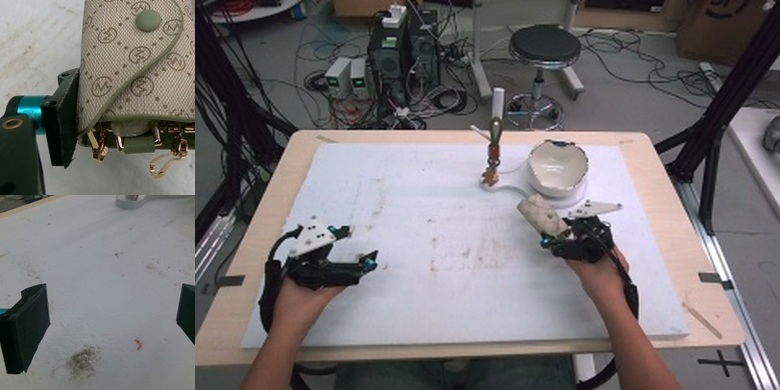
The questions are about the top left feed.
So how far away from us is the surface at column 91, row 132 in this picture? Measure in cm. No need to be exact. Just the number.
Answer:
9
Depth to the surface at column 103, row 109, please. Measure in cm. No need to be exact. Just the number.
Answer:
8
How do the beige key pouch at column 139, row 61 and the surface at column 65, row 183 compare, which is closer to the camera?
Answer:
beige key pouch at column 139, row 61
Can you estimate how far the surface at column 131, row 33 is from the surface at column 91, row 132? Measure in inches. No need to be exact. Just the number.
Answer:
2
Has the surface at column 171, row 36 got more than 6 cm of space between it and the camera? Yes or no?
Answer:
Yes
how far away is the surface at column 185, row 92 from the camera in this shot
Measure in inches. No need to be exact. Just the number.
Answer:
3
